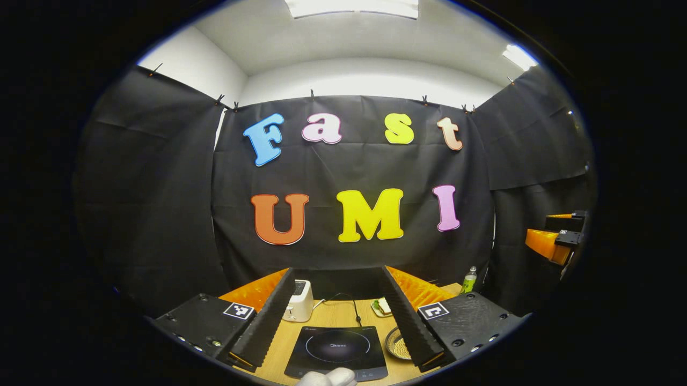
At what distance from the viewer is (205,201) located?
699mm

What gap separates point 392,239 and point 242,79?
1.76m

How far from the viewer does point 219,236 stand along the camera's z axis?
2.466 ft

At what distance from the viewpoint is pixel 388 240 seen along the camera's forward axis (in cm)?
82.6

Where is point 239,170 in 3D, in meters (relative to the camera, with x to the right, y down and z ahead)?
(-0.563, -0.154, 0.821)

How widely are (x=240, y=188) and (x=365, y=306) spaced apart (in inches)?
36.65

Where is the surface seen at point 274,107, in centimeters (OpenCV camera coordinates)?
(-42.6, -63.5, 89.9)

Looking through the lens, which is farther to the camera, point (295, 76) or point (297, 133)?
point (295, 76)

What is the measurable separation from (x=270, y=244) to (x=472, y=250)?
1.18 metres

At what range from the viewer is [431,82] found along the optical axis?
969 millimetres

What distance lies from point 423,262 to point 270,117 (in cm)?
130.4

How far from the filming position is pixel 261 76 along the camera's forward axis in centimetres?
101.3

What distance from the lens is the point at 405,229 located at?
0.84 m

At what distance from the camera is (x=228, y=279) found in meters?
0.73

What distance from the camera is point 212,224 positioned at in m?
0.72

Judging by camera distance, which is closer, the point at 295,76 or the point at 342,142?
the point at 342,142

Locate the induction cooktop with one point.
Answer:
[337, 358]
